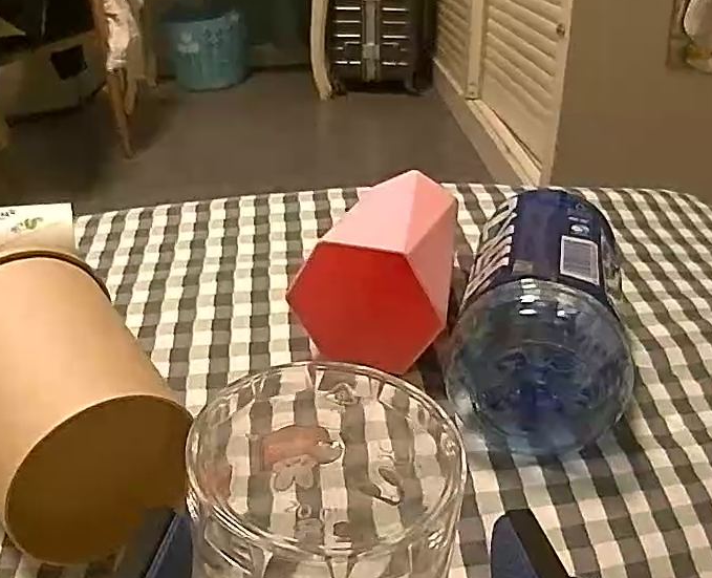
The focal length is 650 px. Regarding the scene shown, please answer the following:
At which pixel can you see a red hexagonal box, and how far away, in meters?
(380,281), 0.262 meters

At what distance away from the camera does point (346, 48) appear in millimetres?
2151

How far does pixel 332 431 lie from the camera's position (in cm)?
13.2

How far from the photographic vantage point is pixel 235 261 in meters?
0.364

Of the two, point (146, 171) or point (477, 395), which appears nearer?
point (477, 395)

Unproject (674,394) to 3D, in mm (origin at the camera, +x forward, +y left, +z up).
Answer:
(271, -148, -46)

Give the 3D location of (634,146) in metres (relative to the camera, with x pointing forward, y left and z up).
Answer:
(1.157, -0.540, 0.287)

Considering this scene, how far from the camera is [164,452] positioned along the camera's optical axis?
0.652 ft

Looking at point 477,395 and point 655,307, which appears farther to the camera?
point 655,307

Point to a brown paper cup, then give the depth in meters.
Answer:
(46, 407), 0.169 meters

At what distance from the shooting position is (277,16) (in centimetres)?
237.3

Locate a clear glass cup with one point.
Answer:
(326,561)

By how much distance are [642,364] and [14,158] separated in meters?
2.111

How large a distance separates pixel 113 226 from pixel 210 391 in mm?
182

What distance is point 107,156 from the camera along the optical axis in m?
1.851

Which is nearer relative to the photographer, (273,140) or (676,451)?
(676,451)

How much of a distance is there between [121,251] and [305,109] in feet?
6.061

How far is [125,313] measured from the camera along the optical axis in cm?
32.7

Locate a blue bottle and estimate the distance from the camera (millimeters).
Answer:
(543, 344), 222 millimeters

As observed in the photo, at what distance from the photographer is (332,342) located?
0.931 ft

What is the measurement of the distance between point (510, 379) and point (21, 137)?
226.6 cm
